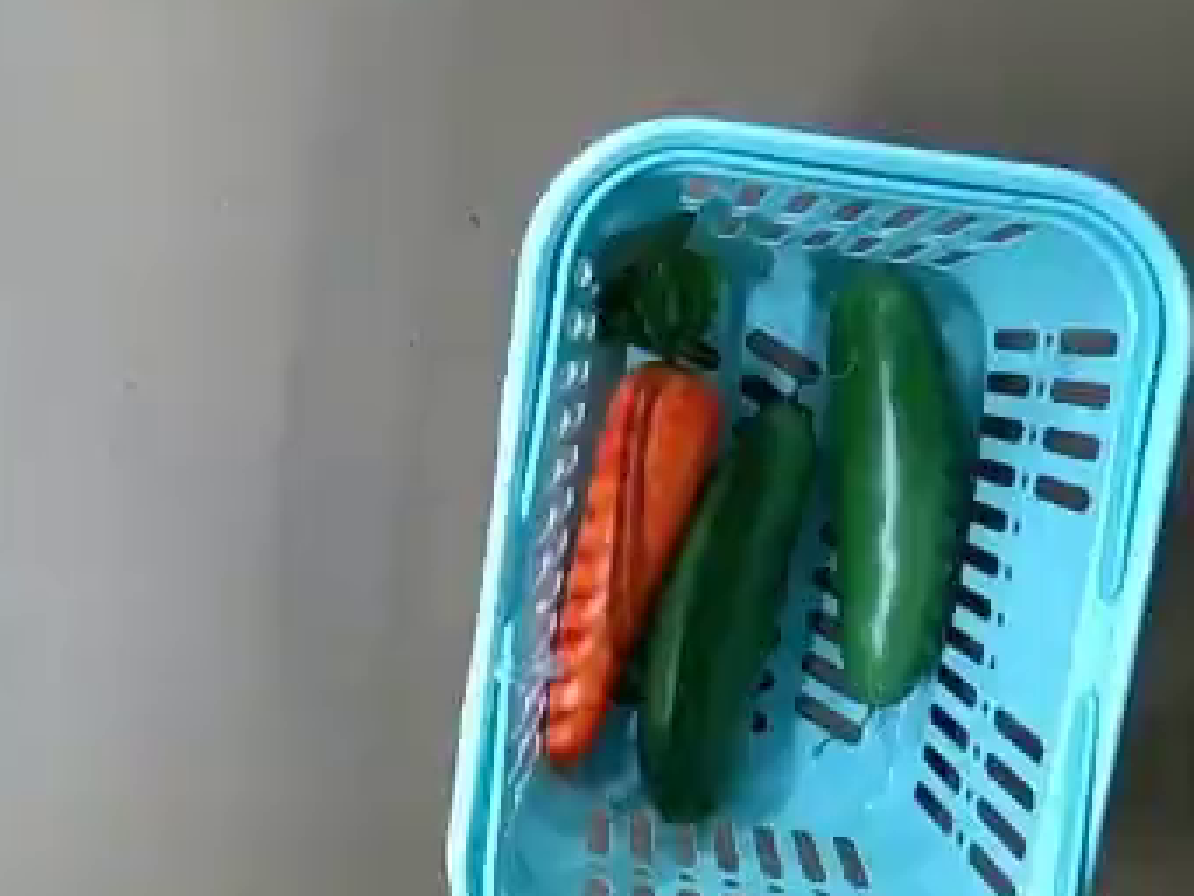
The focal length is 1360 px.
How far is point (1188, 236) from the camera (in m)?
0.543
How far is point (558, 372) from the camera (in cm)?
42.0
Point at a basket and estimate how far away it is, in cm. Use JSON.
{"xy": [898, 848], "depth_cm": 53.3}
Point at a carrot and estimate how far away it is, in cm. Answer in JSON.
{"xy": [663, 418], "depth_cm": 50.6}
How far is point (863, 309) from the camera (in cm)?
51.8
